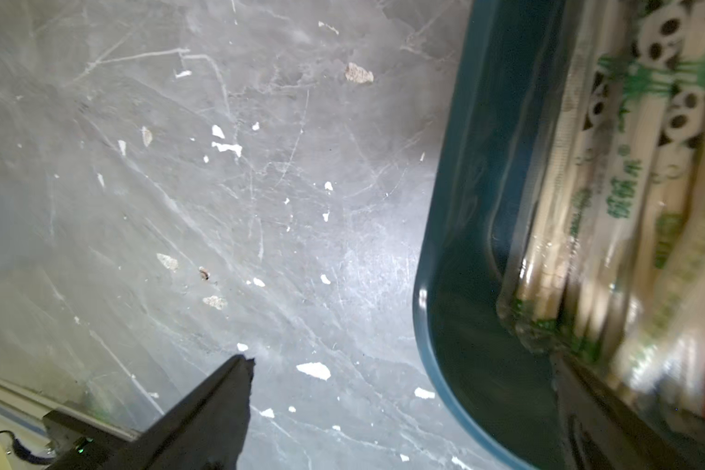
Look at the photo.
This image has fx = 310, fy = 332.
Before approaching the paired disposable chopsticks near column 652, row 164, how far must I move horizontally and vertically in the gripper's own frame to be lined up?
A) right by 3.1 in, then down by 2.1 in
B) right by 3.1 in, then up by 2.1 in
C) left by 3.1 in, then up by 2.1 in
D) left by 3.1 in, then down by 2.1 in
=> B
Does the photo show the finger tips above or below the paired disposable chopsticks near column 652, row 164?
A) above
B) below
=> B
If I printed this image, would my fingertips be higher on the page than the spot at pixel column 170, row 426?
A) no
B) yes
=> B
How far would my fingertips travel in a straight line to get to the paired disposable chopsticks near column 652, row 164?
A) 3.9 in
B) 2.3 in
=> A
